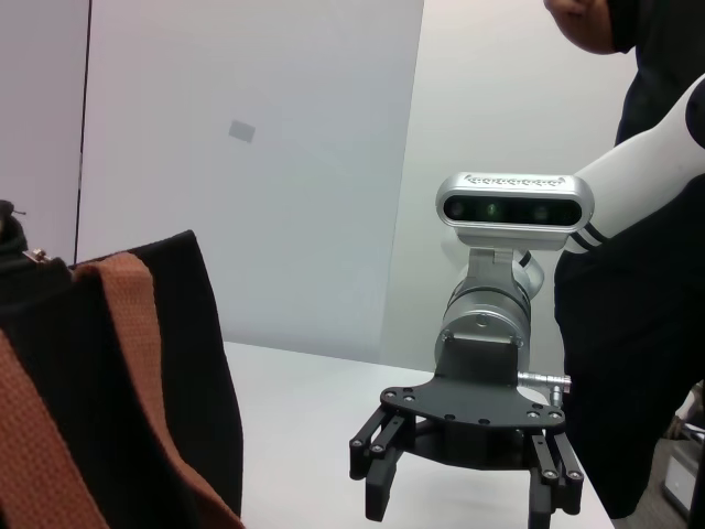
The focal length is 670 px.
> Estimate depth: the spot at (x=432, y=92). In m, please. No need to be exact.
1.65 metres.
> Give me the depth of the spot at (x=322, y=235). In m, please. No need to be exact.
0.85 metres.
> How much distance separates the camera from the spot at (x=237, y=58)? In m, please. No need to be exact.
0.81 metres.
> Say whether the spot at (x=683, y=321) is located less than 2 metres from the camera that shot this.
Yes.
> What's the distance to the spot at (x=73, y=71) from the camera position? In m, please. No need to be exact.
0.81 metres.
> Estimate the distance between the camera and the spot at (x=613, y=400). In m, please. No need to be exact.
0.95 metres.
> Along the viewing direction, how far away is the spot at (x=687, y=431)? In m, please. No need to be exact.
1.98 metres.
